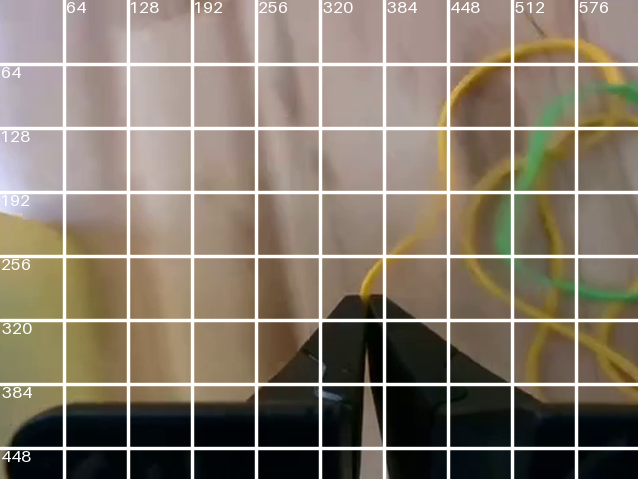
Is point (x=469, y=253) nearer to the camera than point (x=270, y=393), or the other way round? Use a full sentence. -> For point (x=270, y=393) versus point (x=469, y=253), closer to the camera is point (x=270, y=393).
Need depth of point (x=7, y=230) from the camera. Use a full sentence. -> From the viewpoint of this photo, point (x=7, y=230) is 11.7 centimeters away.
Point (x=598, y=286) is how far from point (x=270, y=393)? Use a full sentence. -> In the real scene, point (x=270, y=393) and point (x=598, y=286) are separated by 9.3 centimeters, point to point.
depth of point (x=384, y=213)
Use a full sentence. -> Point (x=384, y=213) has a depth from the camera of 11.9 centimeters.
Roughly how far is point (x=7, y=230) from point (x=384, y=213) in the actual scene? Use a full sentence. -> The distance from point (x=7, y=230) to point (x=384, y=213) is 10.2 centimeters.
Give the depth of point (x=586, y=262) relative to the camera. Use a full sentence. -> The distance between the lens and point (x=586, y=262) is 10.9 centimeters.
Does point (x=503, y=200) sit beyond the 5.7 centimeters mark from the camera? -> Yes.
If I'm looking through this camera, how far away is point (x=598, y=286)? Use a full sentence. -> The distance from the camera to point (x=598, y=286) is 10.8 centimeters.
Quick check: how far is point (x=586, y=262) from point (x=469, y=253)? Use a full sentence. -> The 3D distance between point (x=586, y=262) and point (x=469, y=253) comes to 3.0 centimeters.
